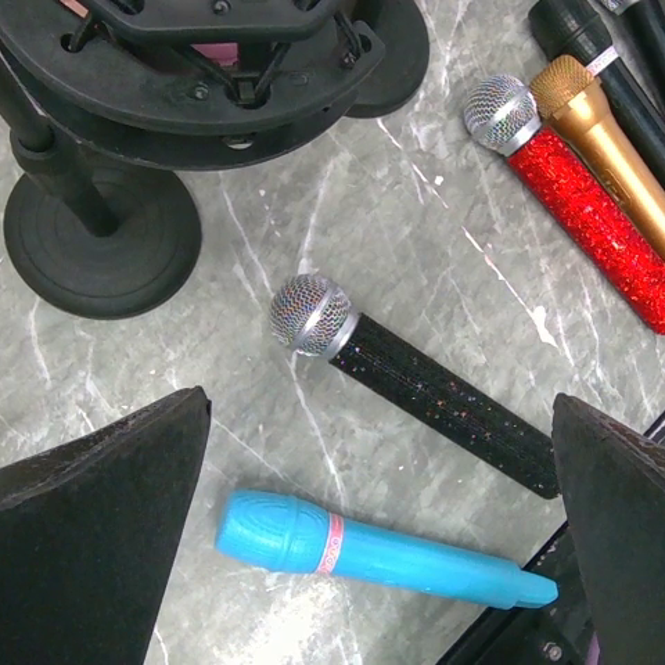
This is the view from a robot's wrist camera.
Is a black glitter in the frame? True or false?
True

